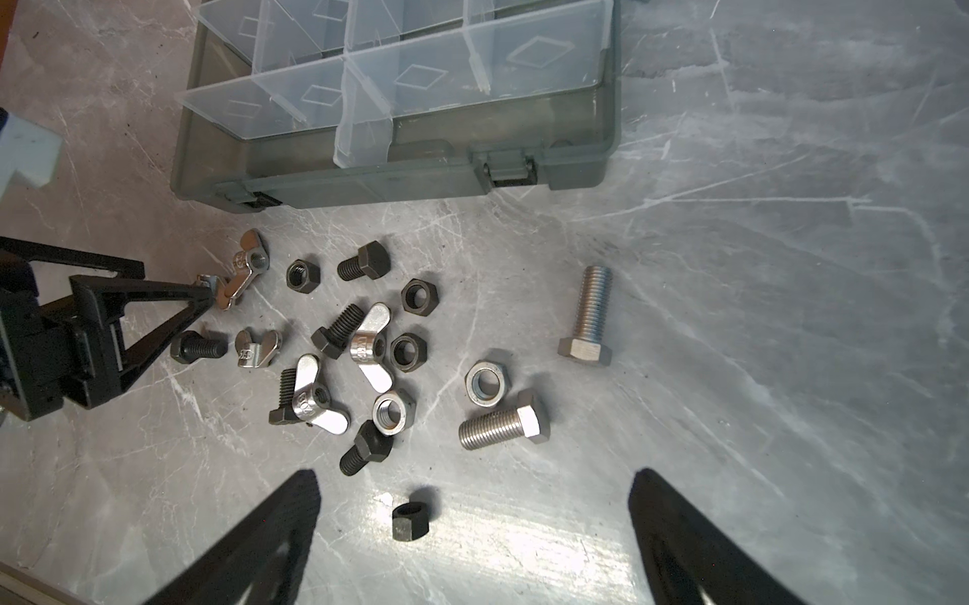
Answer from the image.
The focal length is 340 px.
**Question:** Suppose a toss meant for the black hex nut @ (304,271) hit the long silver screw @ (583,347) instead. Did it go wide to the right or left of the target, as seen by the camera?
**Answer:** right

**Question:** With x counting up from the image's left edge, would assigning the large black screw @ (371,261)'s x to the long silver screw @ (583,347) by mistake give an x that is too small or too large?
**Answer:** too small

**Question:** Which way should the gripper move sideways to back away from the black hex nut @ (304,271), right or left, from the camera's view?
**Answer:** right

